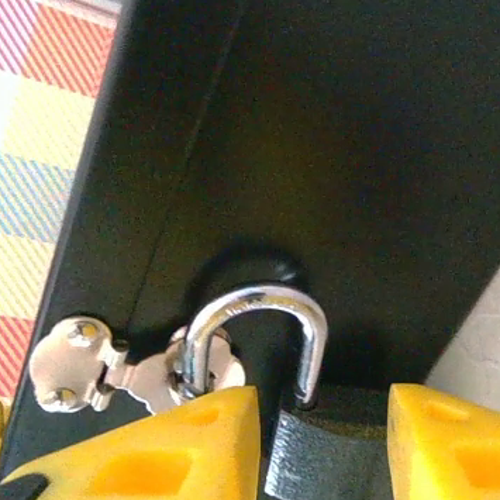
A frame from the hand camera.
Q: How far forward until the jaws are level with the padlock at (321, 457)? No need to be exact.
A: 1 cm
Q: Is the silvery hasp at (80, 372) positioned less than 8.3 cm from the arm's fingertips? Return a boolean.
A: True
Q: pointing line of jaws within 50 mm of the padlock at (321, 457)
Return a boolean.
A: True
